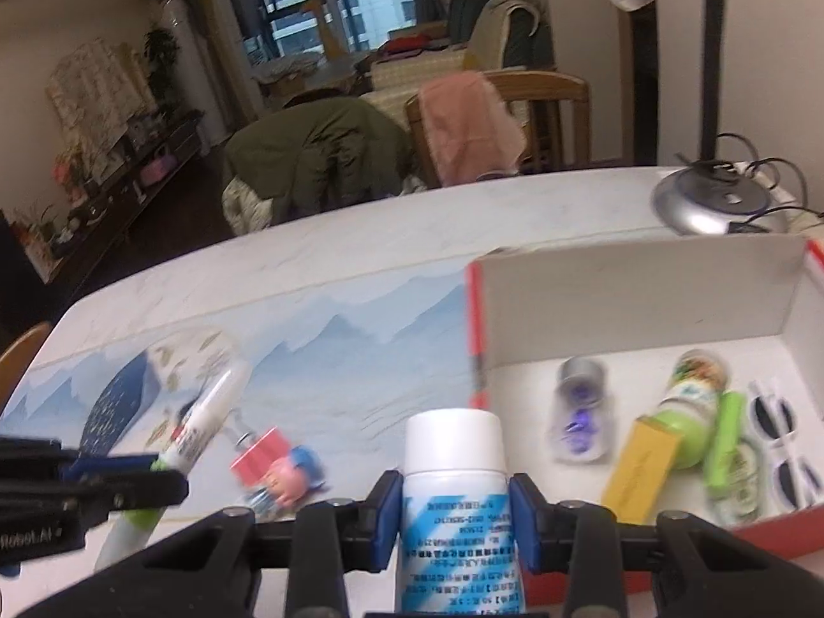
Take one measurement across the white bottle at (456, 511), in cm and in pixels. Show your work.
Real span ≈ 2.9 cm
Endpoints: (402, 511), (509, 511)
Span in the image = 509 - 402 = 107 px
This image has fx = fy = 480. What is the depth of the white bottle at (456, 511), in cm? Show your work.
Depth = focal length · real span / span in the image = 480 · 2.9 / 107 = 13.0 cm
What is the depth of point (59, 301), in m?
2.02
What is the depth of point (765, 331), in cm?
36.7
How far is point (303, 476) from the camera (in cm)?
33.8
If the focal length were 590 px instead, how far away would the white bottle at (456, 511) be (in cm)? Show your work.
Depth = focal length · real span / span in the image = 590 · 2.9 / 107 = 16.0 cm
